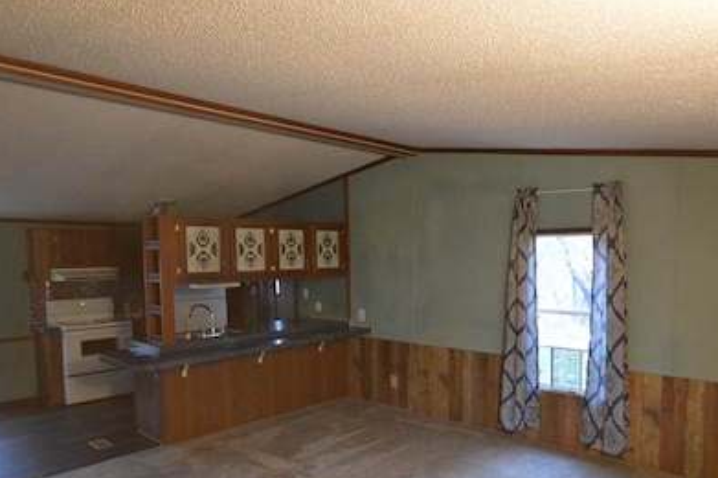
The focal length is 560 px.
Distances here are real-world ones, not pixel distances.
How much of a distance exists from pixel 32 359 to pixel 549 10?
6598 mm

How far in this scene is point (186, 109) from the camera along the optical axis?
351cm

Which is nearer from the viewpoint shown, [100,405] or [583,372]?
[583,372]

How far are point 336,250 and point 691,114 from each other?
12.6 feet

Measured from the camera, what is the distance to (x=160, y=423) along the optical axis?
4.59 metres

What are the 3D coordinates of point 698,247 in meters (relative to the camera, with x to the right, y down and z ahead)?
(2.35, 0.07, 3.84)

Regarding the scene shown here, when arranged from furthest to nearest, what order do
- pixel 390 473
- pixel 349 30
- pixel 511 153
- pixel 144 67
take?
1. pixel 511 153
2. pixel 390 473
3. pixel 144 67
4. pixel 349 30

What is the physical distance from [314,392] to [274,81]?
372 centimetres

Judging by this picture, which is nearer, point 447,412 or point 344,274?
point 447,412

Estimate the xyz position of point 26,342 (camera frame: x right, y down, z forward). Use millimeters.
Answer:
(-3744, 1188, 6237)

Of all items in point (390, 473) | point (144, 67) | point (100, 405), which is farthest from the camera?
point (100, 405)

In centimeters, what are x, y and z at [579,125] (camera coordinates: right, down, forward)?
(127, -63, 328)

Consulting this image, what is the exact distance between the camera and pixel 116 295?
680cm

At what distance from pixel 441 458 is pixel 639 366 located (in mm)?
1634

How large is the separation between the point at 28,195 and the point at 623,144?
4.87 metres

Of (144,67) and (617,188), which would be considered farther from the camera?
(617,188)

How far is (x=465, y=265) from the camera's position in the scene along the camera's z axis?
507cm

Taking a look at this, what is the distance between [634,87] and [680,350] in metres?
2.41

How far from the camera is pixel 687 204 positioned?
3.90 metres

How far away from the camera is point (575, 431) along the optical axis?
4.31m

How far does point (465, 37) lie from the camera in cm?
192

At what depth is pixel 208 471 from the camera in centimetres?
396

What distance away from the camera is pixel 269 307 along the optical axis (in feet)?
22.0
